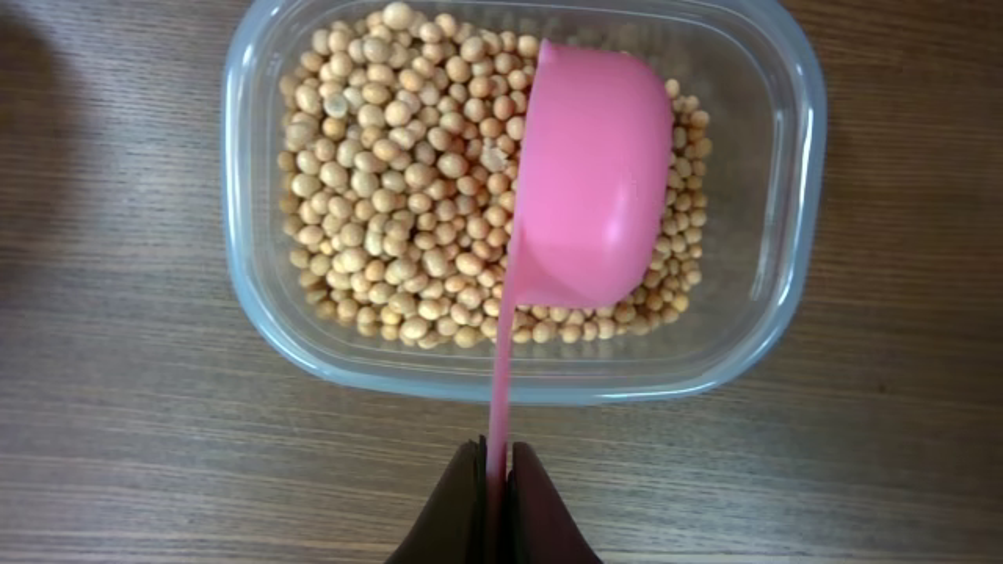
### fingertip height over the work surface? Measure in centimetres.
about 12.2 centimetres

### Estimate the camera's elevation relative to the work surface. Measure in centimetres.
about 21.0 centimetres

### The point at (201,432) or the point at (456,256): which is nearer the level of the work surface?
the point at (201,432)

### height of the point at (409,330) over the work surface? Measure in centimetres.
about 6.5 centimetres

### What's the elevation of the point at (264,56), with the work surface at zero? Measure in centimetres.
about 7.0 centimetres

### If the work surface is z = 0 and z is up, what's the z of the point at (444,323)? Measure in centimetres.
about 6.1 centimetres

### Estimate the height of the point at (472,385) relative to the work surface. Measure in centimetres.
about 7.3 centimetres

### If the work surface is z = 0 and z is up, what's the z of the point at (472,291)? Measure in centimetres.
about 6.1 centimetres

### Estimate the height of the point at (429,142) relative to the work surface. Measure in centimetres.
about 6.2 centimetres

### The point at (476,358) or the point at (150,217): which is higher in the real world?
the point at (476,358)

